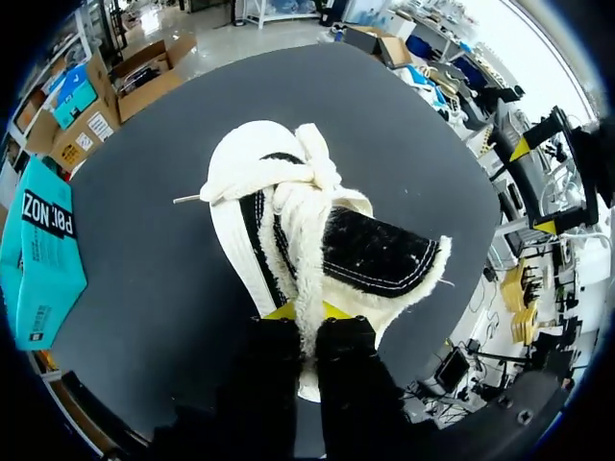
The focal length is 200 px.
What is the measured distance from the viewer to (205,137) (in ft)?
0.853

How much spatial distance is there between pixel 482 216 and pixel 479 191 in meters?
0.067

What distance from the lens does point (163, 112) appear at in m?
0.261

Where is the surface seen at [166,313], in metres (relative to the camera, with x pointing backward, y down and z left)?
(-0.189, 0.110, 0.177)

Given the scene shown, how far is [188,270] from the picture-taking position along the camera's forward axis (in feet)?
0.691

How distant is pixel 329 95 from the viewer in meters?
0.329

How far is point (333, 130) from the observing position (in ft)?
0.994

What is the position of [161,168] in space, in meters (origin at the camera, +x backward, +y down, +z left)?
(-0.235, -0.085, 0.219)

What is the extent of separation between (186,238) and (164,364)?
17.8 cm

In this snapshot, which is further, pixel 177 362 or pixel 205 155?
pixel 205 155

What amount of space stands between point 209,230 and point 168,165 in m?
0.129

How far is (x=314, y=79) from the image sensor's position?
33.9 centimetres

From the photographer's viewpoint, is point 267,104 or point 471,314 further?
point 471,314

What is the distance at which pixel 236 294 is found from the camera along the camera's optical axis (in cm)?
21.5

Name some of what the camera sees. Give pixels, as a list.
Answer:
- knotted laces [308,164]

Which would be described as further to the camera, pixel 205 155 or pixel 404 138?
pixel 404 138

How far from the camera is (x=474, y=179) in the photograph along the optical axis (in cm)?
36.1

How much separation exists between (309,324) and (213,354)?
7.48 inches
